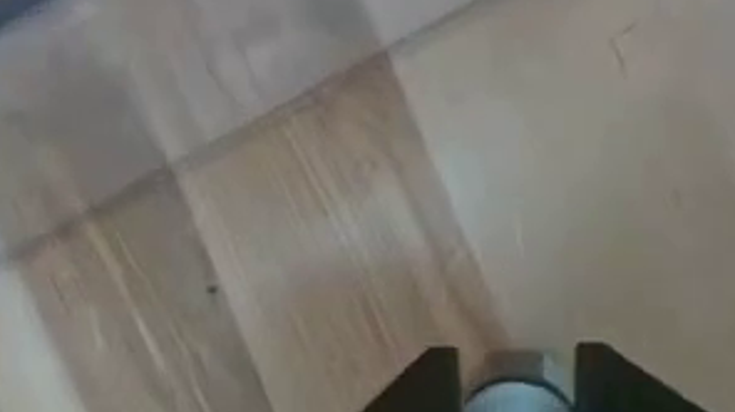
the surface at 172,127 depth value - 149 mm
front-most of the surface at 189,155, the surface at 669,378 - the surface at 669,378
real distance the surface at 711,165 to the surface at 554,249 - 29 mm
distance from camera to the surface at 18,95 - 157 mm
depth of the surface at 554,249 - 132 mm
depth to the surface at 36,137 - 156 mm
